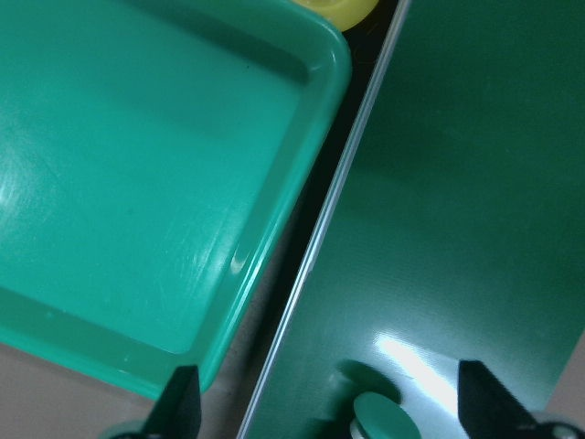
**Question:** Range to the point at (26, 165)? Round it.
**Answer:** 10 inches

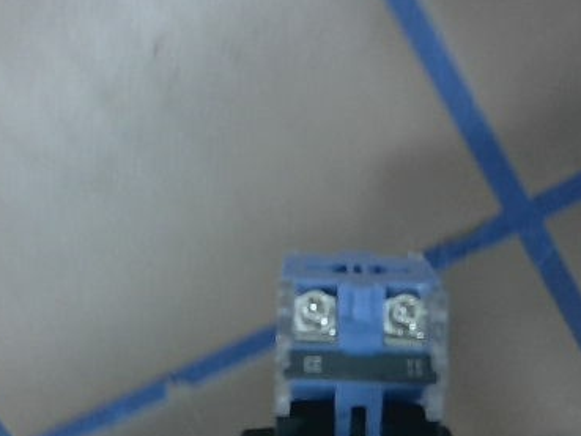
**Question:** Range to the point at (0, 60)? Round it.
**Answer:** 10 inches

